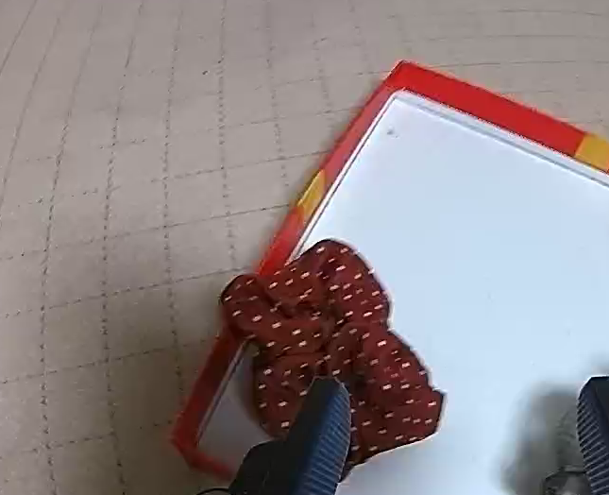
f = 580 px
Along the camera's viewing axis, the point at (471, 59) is 0.412 meters out.
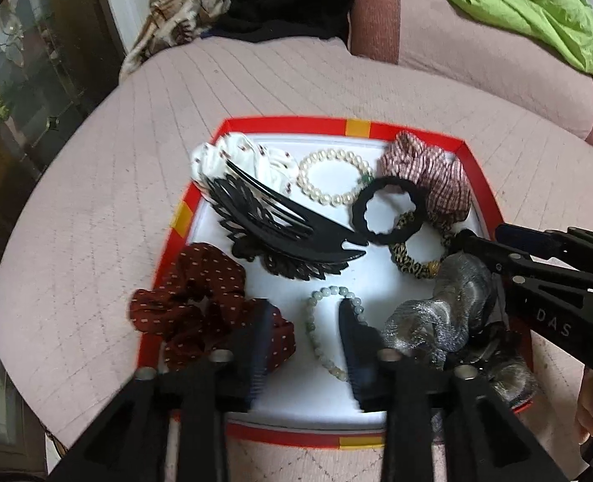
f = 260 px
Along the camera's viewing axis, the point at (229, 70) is 0.369 meters out.
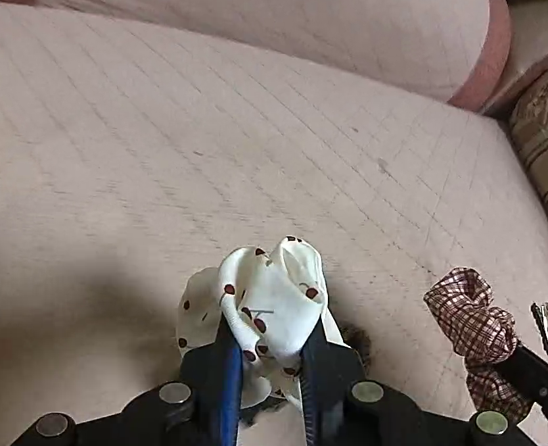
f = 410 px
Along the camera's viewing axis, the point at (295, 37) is 0.473 meters out.
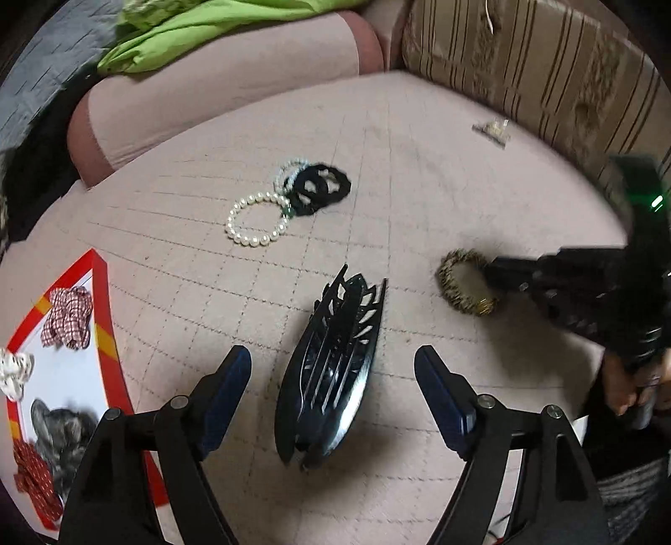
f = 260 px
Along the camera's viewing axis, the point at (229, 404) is 0.084 meters out.
